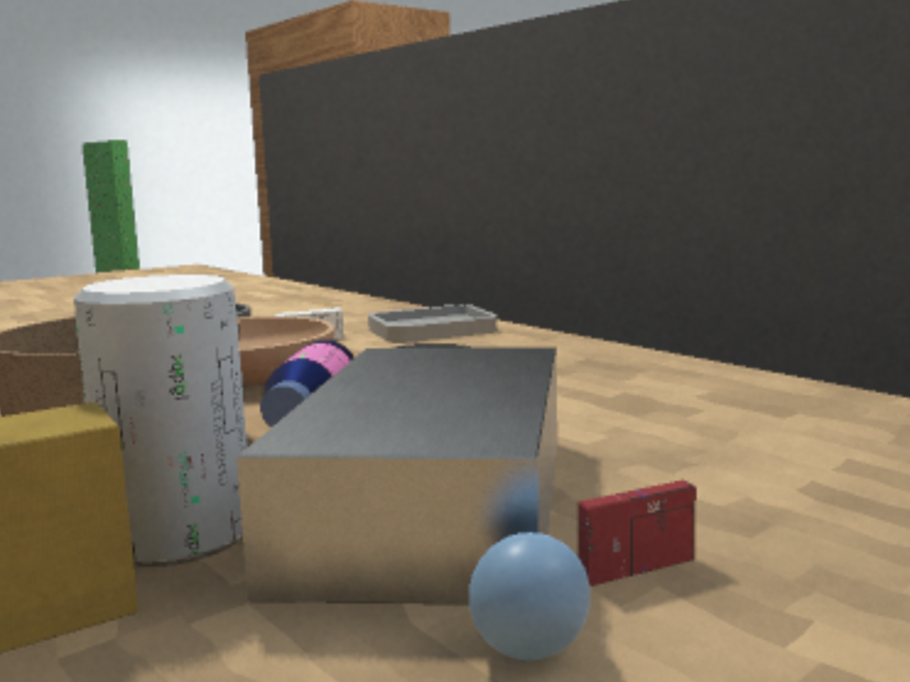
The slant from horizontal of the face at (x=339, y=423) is 0 degrees.
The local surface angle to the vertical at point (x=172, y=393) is 0 degrees.
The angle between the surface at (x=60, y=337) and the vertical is 7 degrees.
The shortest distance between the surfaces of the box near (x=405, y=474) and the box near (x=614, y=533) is 15 millimeters.
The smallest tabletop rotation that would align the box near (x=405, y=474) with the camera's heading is 9 degrees.
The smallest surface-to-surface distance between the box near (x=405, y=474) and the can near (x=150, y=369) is 23 millimeters.
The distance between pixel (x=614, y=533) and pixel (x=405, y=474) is 90 millimeters.
